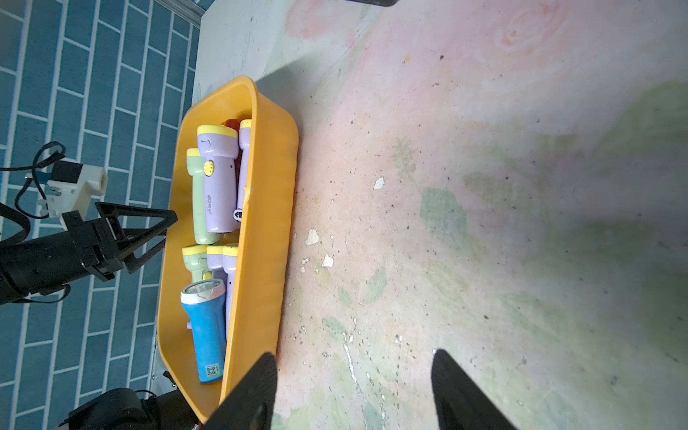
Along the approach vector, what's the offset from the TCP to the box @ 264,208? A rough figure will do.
17 cm
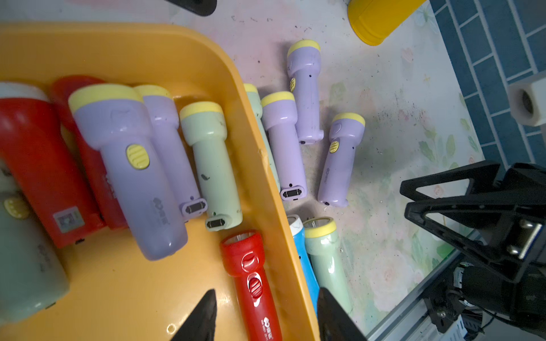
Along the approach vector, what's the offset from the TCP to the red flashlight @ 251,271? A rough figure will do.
7 cm
